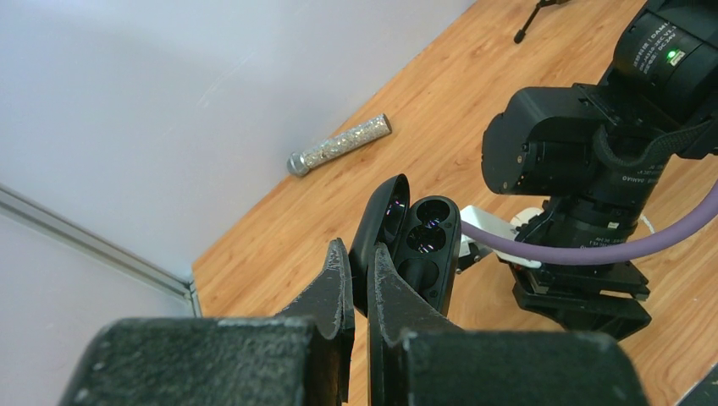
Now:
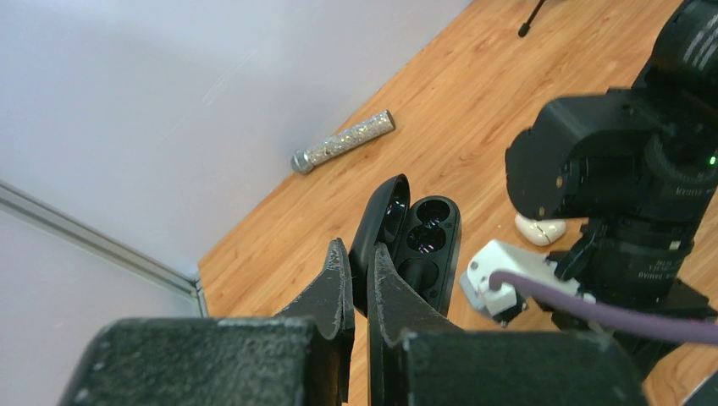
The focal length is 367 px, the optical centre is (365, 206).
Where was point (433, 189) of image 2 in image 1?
[430, 193]
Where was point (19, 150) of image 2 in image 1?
[12, 149]
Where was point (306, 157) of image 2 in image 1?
[303, 160]
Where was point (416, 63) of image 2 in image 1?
[412, 67]
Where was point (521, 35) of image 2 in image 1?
[516, 41]
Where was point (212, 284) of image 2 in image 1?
[206, 286]
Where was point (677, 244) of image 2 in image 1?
moved
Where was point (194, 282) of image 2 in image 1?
[188, 284]
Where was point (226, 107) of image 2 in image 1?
[222, 109]
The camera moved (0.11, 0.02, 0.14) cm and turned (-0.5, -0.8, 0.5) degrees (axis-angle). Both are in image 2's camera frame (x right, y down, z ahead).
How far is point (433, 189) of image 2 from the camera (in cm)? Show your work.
In image 1: (430, 193)
Lens distortion: small
Without the rotation = (430, 193) rotated by (0.5, 0.8, -0.5) degrees = (435, 189)
Parallax in x = 435 − 433 = 2 px, too small to triangulate
Estimated depth ≈ 56.8 cm
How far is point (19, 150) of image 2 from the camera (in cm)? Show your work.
In image 1: (12, 149)
Lens distortion: small
Without the rotation = (12, 149) rotated by (0.5, 0.8, -0.5) degrees = (21, 150)
Parallax in x = 21 − 19 = 2 px, too small to triangulate
Estimated depth ≈ 57.2 cm
